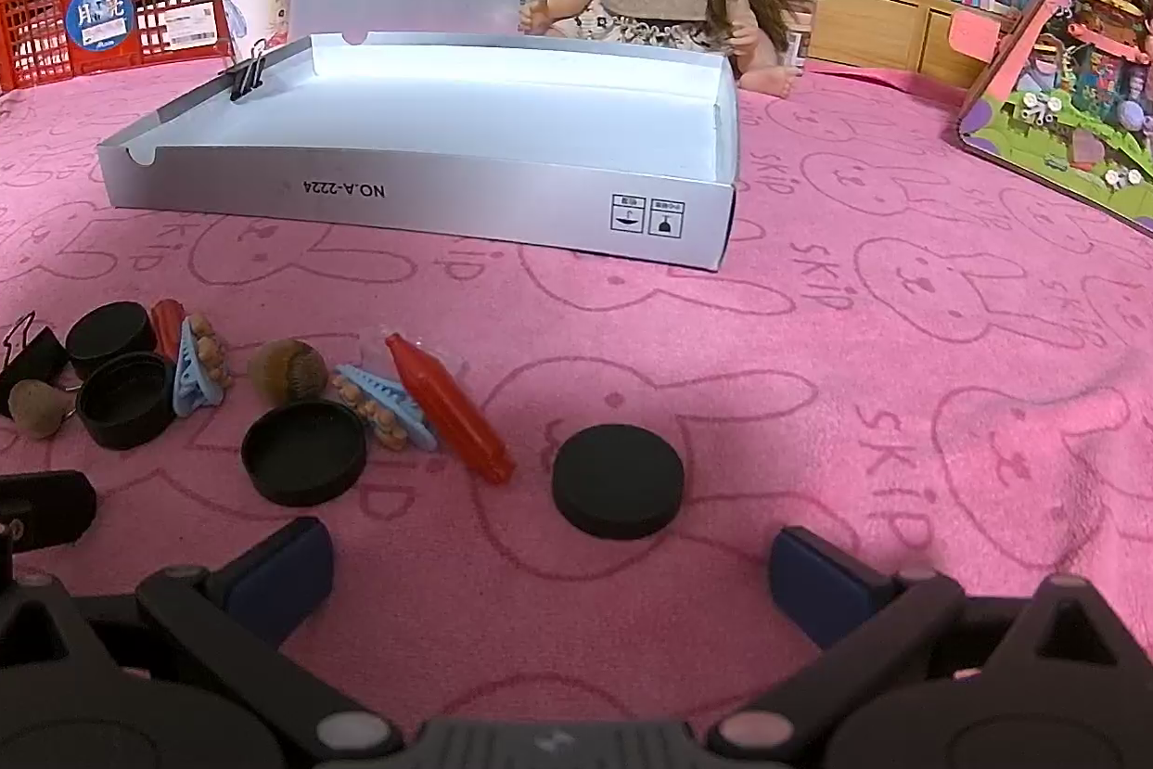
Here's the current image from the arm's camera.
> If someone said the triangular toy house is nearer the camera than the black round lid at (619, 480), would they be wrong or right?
wrong
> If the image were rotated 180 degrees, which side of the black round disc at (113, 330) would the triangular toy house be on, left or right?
left
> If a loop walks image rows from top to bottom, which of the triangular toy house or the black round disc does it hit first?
the triangular toy house
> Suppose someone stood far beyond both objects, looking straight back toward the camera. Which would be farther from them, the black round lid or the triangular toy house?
the black round lid
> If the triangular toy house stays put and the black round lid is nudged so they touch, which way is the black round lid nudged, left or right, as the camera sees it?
right
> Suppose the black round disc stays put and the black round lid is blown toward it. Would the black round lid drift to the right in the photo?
no
